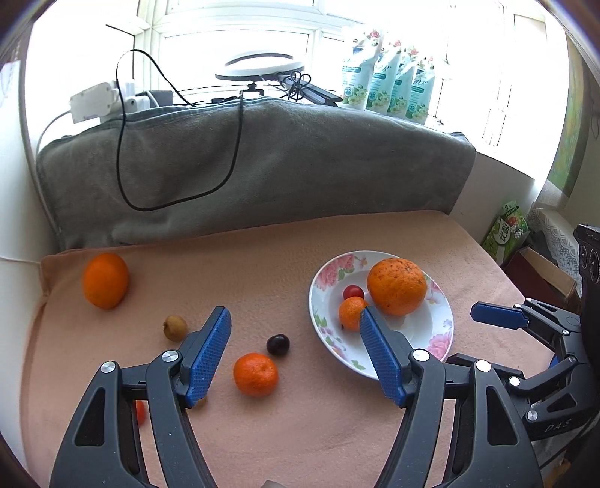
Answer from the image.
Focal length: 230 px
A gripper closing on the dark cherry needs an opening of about 2.3 centimeters.
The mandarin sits 17.0 centimeters from the camera.
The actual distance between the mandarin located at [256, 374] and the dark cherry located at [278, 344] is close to 4.3 centimeters.
